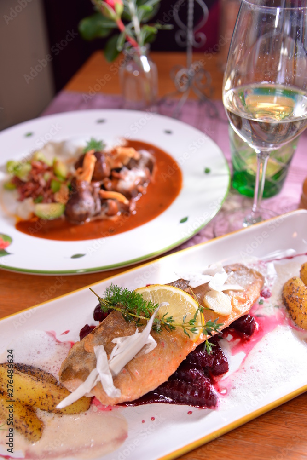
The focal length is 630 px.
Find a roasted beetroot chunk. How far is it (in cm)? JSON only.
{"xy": [189, 393], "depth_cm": 45.5}
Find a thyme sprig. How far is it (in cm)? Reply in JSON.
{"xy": [147, 309], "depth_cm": 47.4}
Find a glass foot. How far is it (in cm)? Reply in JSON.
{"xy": [239, 220], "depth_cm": 65.6}
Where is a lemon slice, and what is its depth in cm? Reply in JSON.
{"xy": [174, 305], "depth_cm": 47.9}
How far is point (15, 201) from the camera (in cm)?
71.2
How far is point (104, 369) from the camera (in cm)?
44.5
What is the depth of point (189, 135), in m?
0.79
